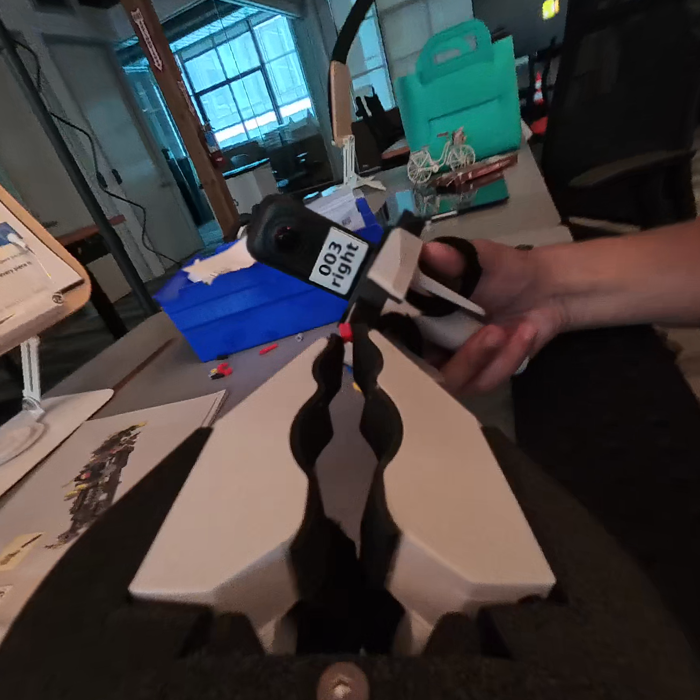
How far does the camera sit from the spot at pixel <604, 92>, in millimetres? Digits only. 1131
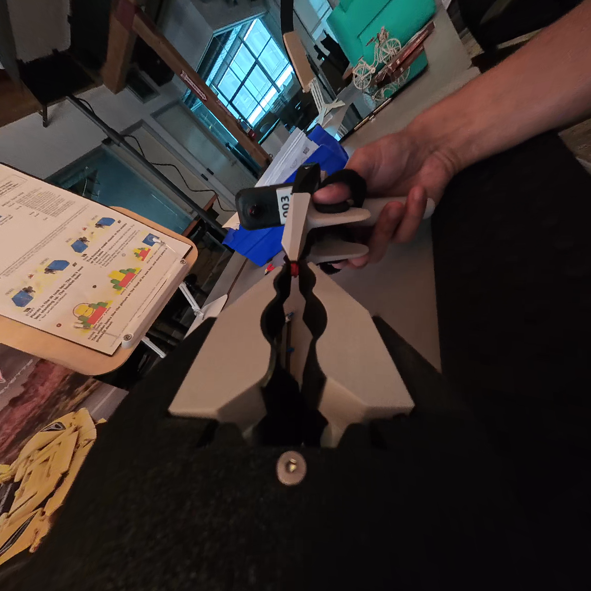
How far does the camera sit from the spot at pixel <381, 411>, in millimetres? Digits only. 64
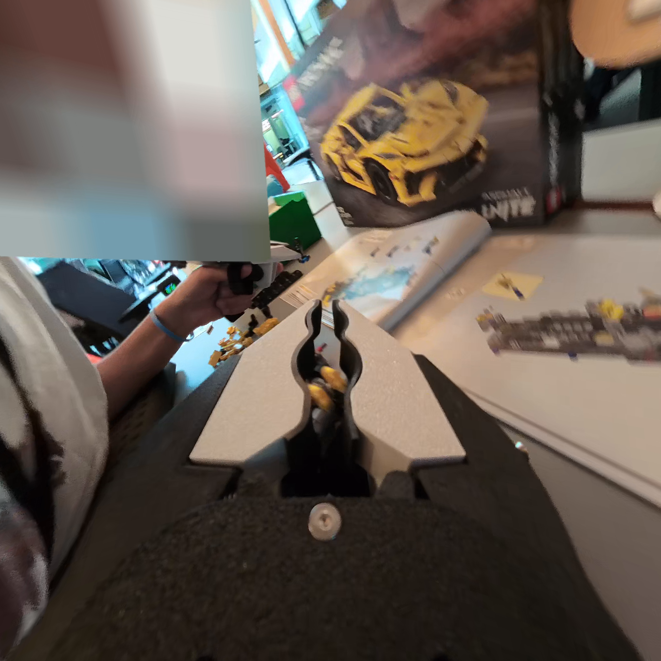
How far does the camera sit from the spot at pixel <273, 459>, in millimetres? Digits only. 67
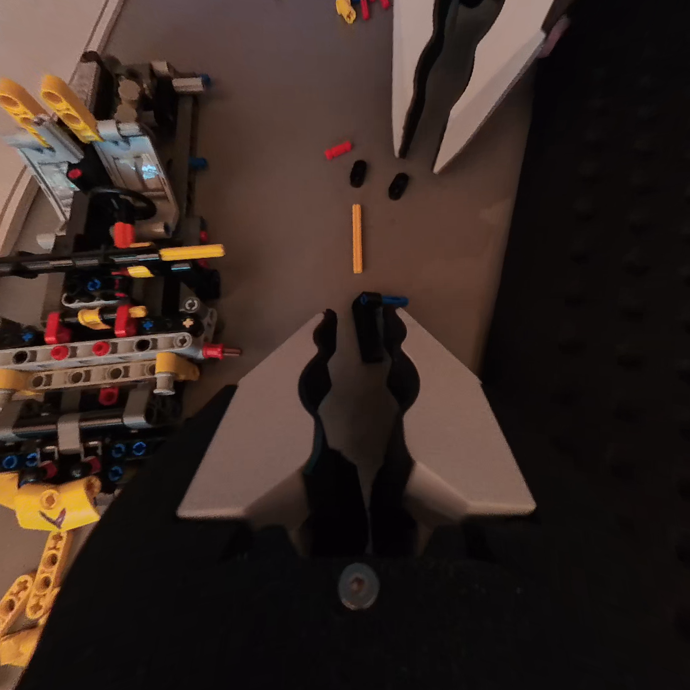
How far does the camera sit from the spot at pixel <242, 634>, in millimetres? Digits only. 45
